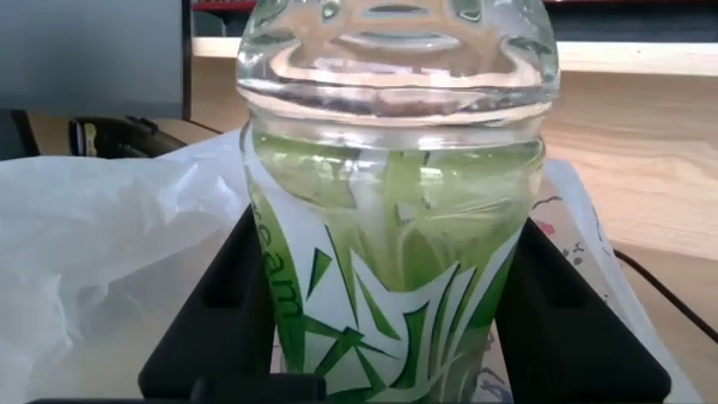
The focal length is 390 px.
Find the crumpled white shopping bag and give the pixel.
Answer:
(78, 255)

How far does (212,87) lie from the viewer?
56.4cm

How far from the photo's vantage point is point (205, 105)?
0.580 m

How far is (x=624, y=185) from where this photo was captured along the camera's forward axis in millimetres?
403

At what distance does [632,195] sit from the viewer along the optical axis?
15.84 inches

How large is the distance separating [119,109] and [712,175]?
60.9 centimetres

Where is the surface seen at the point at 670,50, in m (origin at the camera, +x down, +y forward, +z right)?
(-0.112, 0.293, 0.230)

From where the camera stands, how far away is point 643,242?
410mm

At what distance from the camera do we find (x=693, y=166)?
1.229 feet

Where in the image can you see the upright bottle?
(396, 169)

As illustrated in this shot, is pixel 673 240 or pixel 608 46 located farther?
pixel 673 240

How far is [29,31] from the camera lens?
435 millimetres

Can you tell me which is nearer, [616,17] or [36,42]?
[616,17]

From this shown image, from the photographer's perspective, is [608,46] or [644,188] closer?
[608,46]

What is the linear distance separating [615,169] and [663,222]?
72 millimetres

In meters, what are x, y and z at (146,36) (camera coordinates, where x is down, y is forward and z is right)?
(-0.176, 0.413, -0.226)

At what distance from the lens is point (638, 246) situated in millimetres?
409

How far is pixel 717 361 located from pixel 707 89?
234 millimetres

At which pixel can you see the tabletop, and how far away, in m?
[701,265], 0.375 m
